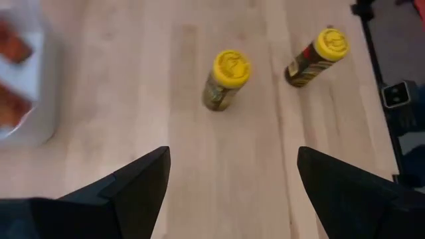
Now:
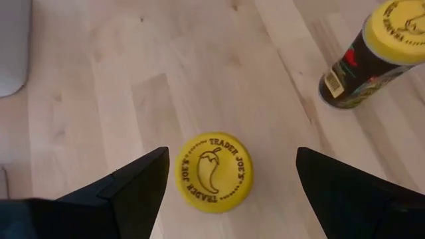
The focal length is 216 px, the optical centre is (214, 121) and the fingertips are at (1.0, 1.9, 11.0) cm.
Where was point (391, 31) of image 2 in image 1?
[325, 42]
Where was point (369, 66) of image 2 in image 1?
[312, 57]
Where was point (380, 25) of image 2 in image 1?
[322, 38]
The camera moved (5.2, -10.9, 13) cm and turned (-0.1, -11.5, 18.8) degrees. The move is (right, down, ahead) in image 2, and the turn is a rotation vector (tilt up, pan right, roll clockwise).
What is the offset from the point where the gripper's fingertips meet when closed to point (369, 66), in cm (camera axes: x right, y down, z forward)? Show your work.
In image 1: (312, 57)
Lens distortion: small
Without the rotation = (312, 57) rotated by (0.1, 11.5, -18.8) degrees = (339, 11)
Parallax in y = 11 - 66 = -55 px
Pixels from centre = 11 - 121 = -110 px
Depth = (focal length * move down - pixels from centre * move ahead) / parallax = (216 * (-10.9) - (-110) * 13) / (-55) = (-2354.4 - (-1430)) / (-55) = -924.4 / (-55) = 16.8 cm
Right of the camera ~ 12.3 cm
Down from the camera ~ -4.4 cm
From the fingertips = (right, down, depth) - fingertips = (12.3, -4.4, 16.8) - (1.0, 1.9, 11.0) = (11.3, -6.3, 5.8) cm
Between the fingers? no
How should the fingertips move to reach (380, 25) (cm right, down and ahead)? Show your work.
In image 1: (322, 38)
Lens distortion: small
Without the rotation = (322, 38) rotated by (0.1, 11.5, -18.8) degrees = (343, -14)
Parallax in y = -14 - 25 = -39 px
Pixels from centre = -14 - 121 = -135 px
Depth = (focal length * move down - pixels from centre * move ahead) / parallax = (216 * (-10.9) - (-135) * 13) / (-39) = (-2354.4 - (-1755)) / (-39) = -599.4 / (-39) = 15.4 cm
Right of the camera ~ 12.0 cm
Down from the camera ~ -6.9 cm
From the fingertips = (right, down, depth) - fingertips = (12.0, -6.9, 15.4) - (1.0, 1.9, 11.0) = (11.0, -8.8, 4.4) cm
Between the fingers? no
